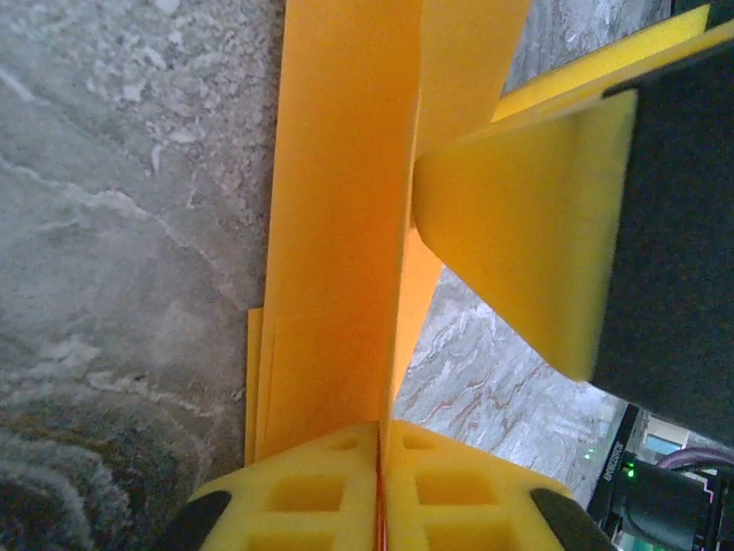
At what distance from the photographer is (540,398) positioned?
0.696 feet

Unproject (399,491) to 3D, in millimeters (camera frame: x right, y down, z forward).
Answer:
(4, 30, 63)

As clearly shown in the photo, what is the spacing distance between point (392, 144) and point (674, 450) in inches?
20.80

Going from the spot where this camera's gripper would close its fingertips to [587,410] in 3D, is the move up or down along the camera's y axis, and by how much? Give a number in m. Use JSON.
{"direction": "down", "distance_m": 0.054}

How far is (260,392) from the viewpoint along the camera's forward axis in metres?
0.08

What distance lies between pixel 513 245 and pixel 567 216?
0.035 ft

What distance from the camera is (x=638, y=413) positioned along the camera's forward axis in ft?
1.40

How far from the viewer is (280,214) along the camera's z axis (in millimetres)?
78

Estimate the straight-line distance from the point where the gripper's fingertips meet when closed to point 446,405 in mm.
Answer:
52

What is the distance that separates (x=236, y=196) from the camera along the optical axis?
73mm

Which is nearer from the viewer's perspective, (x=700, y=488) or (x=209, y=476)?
(x=209, y=476)

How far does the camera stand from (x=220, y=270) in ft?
0.24

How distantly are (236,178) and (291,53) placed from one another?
0.02 meters

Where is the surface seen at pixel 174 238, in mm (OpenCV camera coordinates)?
(-29, -6, 66)

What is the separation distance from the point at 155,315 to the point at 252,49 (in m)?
0.04

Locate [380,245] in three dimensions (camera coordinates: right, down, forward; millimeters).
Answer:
(2, -6, 92)

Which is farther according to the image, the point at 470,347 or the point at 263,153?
the point at 470,347

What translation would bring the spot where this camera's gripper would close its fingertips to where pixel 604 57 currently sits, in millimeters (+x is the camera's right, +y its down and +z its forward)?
(55, -88, 15)

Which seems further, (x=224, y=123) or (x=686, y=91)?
(x=224, y=123)

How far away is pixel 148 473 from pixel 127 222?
3.8cm

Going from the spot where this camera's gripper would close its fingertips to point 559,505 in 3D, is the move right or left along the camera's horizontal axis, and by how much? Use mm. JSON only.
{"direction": "right", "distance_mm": 23}

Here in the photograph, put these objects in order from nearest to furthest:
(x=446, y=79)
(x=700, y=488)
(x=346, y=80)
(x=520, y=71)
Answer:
(x=346, y=80) → (x=446, y=79) → (x=520, y=71) → (x=700, y=488)

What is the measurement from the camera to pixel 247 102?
72 millimetres

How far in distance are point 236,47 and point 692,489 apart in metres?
0.45

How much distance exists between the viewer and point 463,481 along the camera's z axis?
69 millimetres

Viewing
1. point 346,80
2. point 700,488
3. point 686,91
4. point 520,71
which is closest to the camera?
point 686,91

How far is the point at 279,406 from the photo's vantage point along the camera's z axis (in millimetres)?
84
